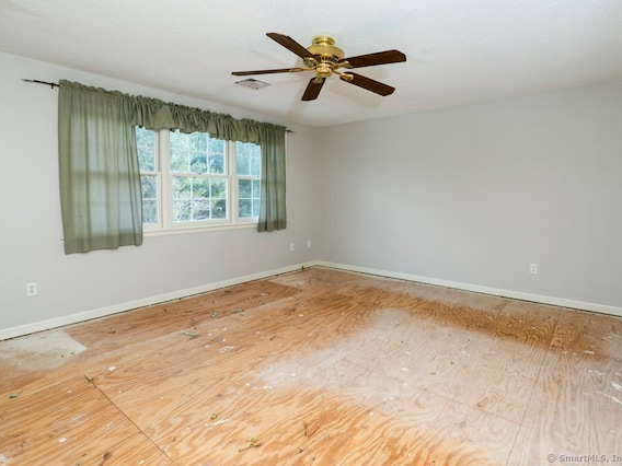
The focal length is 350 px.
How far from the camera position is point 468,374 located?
254 cm

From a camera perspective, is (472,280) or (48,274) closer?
(48,274)

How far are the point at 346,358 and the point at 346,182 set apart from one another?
369 centimetres

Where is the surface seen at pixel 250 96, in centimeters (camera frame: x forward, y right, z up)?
(432, -75, 168)

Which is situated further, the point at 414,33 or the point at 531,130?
the point at 531,130

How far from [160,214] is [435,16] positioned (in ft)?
11.3

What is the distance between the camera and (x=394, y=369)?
2613 millimetres

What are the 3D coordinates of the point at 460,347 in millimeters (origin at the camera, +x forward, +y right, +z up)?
(3000, 1282, -982)

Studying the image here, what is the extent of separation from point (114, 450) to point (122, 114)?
3206mm

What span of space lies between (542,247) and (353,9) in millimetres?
3562

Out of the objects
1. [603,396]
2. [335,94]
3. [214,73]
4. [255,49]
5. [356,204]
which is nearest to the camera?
[603,396]

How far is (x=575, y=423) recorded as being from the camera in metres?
1.98

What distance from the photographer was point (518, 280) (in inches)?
173

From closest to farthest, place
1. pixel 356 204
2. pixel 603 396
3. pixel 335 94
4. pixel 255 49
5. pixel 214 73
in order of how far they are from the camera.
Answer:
pixel 603 396
pixel 255 49
pixel 214 73
pixel 335 94
pixel 356 204

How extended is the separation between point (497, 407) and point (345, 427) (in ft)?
3.18

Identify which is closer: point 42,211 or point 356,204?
point 42,211

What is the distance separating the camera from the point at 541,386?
237cm

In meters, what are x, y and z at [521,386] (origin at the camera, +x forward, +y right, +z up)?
(2.37, 1.43, -1.04)

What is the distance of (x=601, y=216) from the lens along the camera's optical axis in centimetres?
382

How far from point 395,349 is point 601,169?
10.1ft

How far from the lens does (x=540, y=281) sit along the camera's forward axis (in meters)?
4.24

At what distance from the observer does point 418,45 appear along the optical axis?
2792 millimetres

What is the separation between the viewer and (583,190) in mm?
3915
